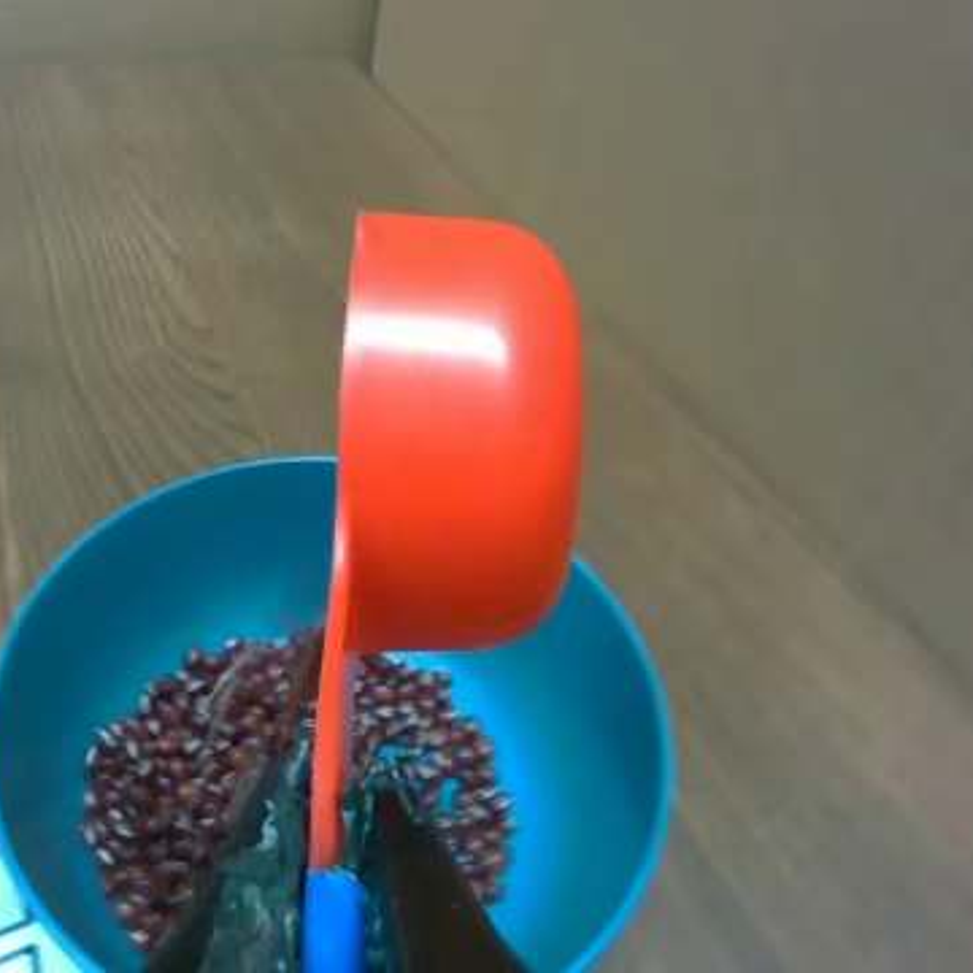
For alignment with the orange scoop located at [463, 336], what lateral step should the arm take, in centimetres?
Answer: Laterally, the orange scoop located at [463, 336] lies away from the gripper tips by 1.2 cm right.
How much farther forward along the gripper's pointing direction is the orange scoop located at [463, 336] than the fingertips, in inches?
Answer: The orange scoop located at [463, 336] lies ahead of the gripper tips, along the gripper axis, by 1.0 in.
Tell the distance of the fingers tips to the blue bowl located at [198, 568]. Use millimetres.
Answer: From the fingertips, the distance to the blue bowl located at [198, 568] comes to 197 mm.
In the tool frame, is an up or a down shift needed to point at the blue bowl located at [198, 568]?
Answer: In the gripper frame, the vertical direction toward the blue bowl located at [198, 568] is down.
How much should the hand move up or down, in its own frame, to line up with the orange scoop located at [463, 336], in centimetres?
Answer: The gripper's vertical error to the orange scoop located at [463, 336], expressed in its own frame, is 4.5 cm up.
